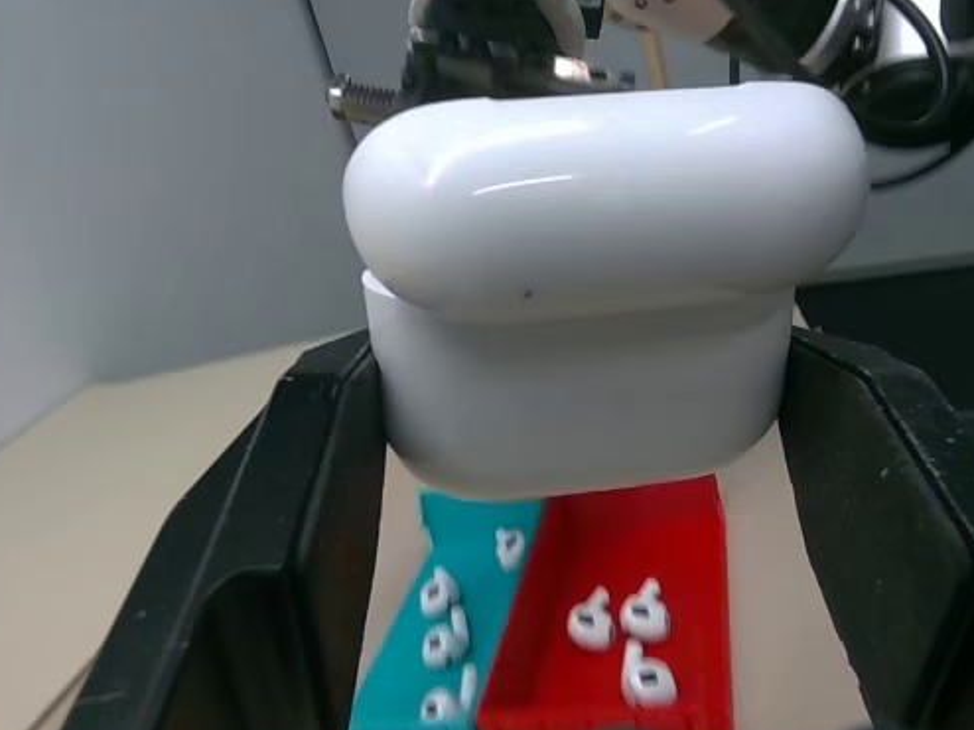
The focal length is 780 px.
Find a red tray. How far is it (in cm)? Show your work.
Location: (555, 693)
Edges: (509, 622), (726, 614)
Size in the image = √((726 − 509)² + (622 − 614)²) = 217 px
Physical size ≈ 7.9 cm
Depth = focal length × physical size / size in the image = 780 × 7.9 / 217 = 28.4 cm
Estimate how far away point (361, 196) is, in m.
0.074
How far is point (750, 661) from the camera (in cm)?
26.0
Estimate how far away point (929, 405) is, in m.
0.071
